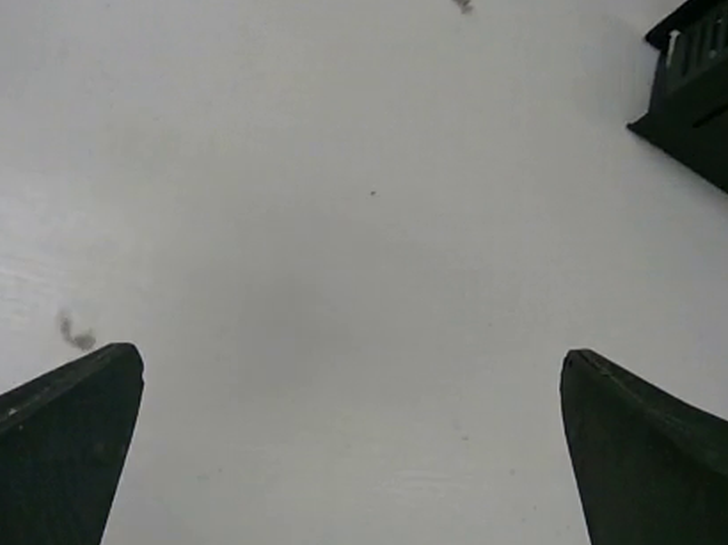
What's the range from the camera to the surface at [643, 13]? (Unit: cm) about 59 cm
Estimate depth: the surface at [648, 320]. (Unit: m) about 0.48 m
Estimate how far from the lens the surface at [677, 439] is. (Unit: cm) about 9 cm
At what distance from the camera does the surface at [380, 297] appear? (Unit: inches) about 16 in
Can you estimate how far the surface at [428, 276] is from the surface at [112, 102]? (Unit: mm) about 205 mm
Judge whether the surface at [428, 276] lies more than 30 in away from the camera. no
